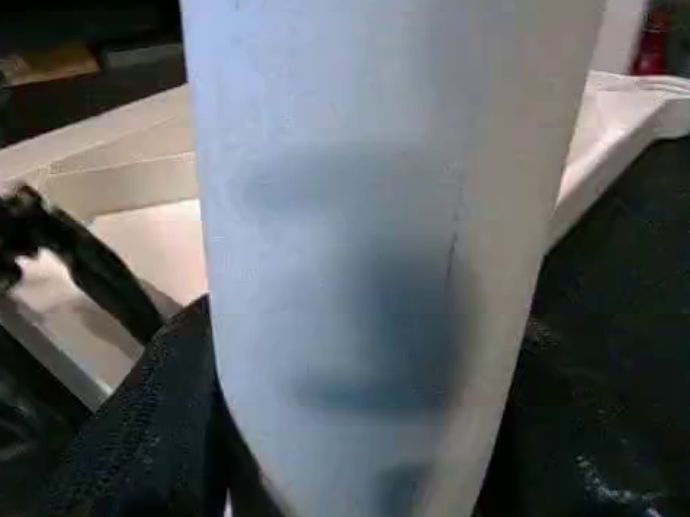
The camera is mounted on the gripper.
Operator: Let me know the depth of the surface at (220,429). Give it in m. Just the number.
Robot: 0.079
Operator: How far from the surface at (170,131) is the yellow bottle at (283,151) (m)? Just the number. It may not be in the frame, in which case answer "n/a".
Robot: n/a
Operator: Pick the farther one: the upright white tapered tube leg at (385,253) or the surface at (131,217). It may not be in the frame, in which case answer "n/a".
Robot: surface at (131,217)
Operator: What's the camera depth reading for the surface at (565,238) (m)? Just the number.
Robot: 0.368
